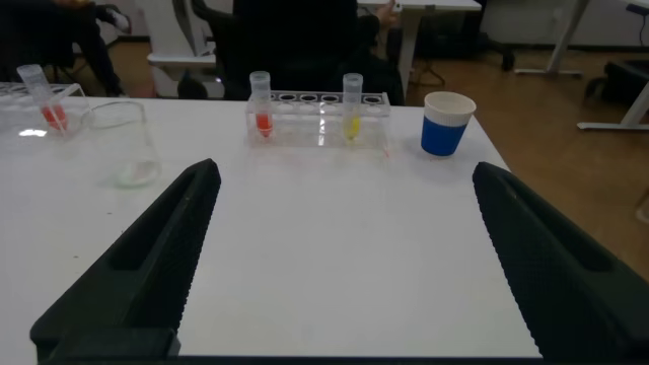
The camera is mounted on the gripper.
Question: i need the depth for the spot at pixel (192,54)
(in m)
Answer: 2.130 m

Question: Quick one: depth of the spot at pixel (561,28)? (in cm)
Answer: 314.0 cm

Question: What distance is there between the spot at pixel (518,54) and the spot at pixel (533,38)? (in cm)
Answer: 29.4 cm

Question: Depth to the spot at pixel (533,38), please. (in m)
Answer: 3.214 m

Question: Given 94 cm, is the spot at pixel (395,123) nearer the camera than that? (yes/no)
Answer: yes

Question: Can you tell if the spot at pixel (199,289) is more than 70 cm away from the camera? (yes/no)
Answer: no

